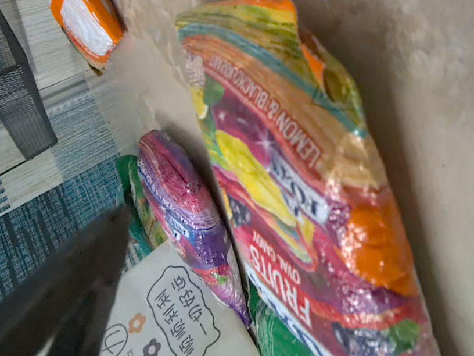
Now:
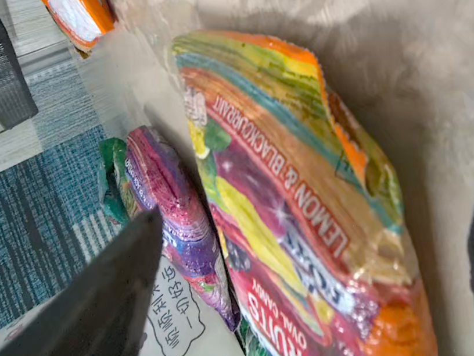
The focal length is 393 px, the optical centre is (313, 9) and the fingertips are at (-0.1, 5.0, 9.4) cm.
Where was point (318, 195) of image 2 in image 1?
[296, 120]
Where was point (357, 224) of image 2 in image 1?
[329, 139]
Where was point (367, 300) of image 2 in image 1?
[341, 207]
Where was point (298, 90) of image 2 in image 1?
[281, 36]
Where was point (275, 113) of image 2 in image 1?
[261, 58]
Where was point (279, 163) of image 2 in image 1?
[263, 99]
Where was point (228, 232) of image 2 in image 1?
[230, 190]
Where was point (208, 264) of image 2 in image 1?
[221, 255]
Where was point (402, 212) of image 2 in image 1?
[364, 117]
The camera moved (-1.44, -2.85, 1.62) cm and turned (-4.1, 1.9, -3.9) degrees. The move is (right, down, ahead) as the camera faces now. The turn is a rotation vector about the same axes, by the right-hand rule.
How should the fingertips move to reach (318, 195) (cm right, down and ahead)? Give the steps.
Match in image 1: (296, 120)
Lens distortion: small
With the camera's turn undone = (296, 120) rotated by (4.1, -1.9, 3.9) degrees = (277, 89)
Disparity in y = 89 − 195 = -106 px
Pixels from centre = 89 − 9 = 80 px
Depth = (focal length × move down − pixels from centre × move ahead) ÷ disparity = (393 × (-2.85) − 80 × 1.62) ÷ (-106) = (-1120.05 − 129.6) ÷ (-106) = -1249.65 ÷ (-106) = 11.8 cm
Right of the camera ≈ 0.2 cm
Down from the camera ≈ 5.2 cm
From the fingertips = (right, down, depth) − fingertips = (0.2, 5.2, 11.8) − (-0.1, 5.0, 9.4) = (0.3, 0.2, 2.4) cm
Would closing now pinch that exact spot? no
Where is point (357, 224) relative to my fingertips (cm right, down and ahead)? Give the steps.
Match in image 1: (329, 139)
Lens distortion: small
With the camera's turn undone = (329, 139) rotated by (4.1, -1.9, 3.9) degrees = (308, 109)
Disparity in y = 109 − 224 = -115 px
Pixels from centre = 109 − 9 = 100 px
Depth = (focal length × move down − pixels from centre × move ahead) ÷ disparity = (393 × (-2.85) − 100 × 1.62) ÷ (-115) = (-1120.05 − 162) ÷ (-115) = -1282.05 ÷ (-115) = 11.1 cm
Right of the camera ≈ 1.2 cm
Down from the camera ≈ 5.7 cm
From the fingertips = (right, down, depth) − fingertips = (1.2, 5.7, 11.1) − (-0.1, 5.0, 9.4) = (1.3, 0.7, 1.7) cm
Would closing now pinch that exact spot? maybe
